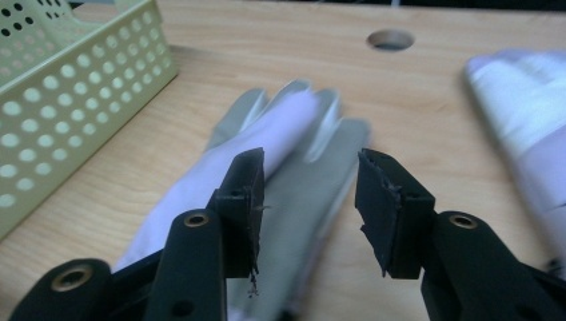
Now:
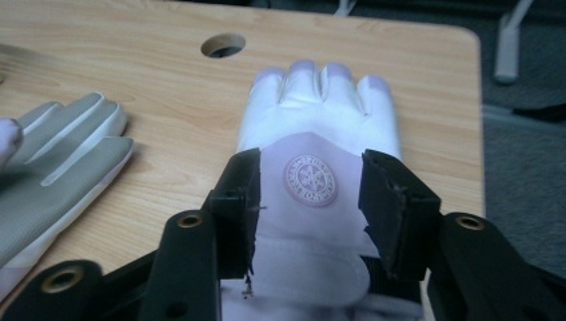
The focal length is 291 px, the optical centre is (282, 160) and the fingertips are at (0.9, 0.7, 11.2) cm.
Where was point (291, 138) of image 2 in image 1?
out of view
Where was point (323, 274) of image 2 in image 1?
out of view
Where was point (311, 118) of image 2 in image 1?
out of view
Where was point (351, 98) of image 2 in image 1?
out of view
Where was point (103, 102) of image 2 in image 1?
[313, 89]
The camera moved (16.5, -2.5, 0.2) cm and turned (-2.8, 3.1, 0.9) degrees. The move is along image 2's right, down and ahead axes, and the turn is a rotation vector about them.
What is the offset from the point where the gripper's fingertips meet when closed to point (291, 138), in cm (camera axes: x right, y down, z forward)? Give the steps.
In image 1: out of view, so can't triangulate
Estimated depth ~ 17.0 cm
Right of the camera = (x - centre x) * depth / focal length = (291 - 282) * 17.0 / 291 = 0.5 cm
Down from the camera = (y - centre y) * depth / focal length = (138 - 160) * 17.0 / 291 = -1.3 cm
Offset = (right, down, depth) - fingertips = (0.5, -1.3, 17.0) - (0.9, 0.7, 11.2) = (-0.4, -2.0, 5.8) cm
If I closed now, would that point be between the fingertips? no
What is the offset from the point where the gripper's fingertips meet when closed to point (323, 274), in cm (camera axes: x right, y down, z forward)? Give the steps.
In image 1: out of view, so can't triangulate
Estimated depth ~ 11.9 cm
Right of the camera = (x - centre x) * depth / focal length = (323 - 282) * 11.9 / 291 = 1.7 cm
Down from the camera = (y - centre y) * depth / focal length = (274 - 160) * 11.9 / 291 = 4.7 cm
Offset = (right, down, depth) - fingertips = (1.7, 4.7, 11.9) - (0.9, 0.7, 11.2) = (0.8, 4.0, 0.7) cm
If I closed now, would that point be between the fingertips? no
